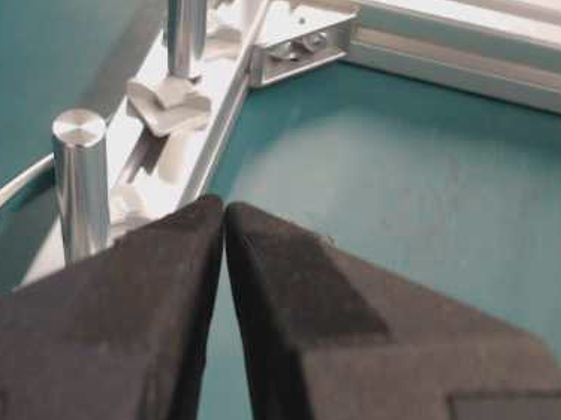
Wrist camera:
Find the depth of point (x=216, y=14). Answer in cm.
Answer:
32.1 cm
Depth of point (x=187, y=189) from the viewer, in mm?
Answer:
264 mm
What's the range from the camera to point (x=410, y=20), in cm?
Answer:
34.1 cm
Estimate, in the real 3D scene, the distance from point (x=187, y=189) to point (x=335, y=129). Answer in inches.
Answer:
3.3 in
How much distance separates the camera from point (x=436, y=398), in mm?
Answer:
92 mm
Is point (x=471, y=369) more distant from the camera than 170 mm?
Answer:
no
